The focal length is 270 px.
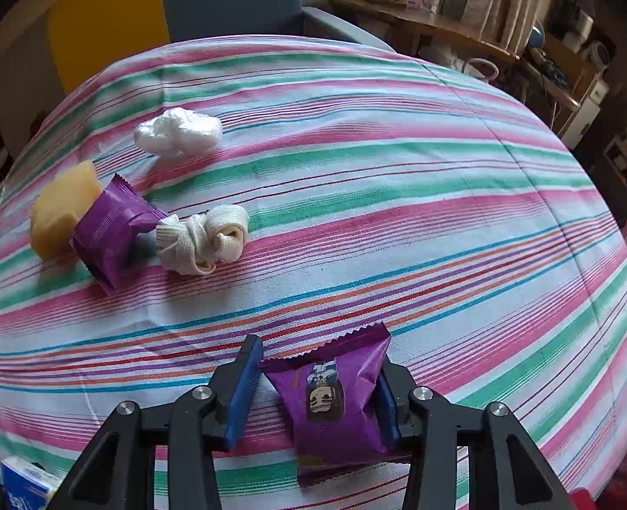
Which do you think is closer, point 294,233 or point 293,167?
point 294,233

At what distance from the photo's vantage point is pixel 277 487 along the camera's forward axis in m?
0.085

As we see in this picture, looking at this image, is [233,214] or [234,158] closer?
[233,214]

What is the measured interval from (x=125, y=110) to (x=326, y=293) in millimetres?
279

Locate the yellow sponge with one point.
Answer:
[57,214]

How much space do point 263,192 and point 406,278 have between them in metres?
0.101

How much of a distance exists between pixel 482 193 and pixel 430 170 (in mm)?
47

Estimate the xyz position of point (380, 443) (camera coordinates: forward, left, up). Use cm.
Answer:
(6.7, -2.2, -5.9)

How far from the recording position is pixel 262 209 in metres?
0.158

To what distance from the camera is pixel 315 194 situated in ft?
0.538

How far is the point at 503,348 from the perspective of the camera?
11.8cm

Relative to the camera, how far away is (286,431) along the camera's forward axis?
0.328 ft

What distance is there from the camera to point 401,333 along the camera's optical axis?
12.4 cm

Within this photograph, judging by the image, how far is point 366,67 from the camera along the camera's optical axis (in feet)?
0.862

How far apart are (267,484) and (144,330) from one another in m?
0.103

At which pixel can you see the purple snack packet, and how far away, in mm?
(334, 403), 77 mm

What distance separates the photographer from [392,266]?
0.466ft

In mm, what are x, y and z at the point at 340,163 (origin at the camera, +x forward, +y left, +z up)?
(178, -19, 64)

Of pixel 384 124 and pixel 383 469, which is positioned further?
pixel 384 124
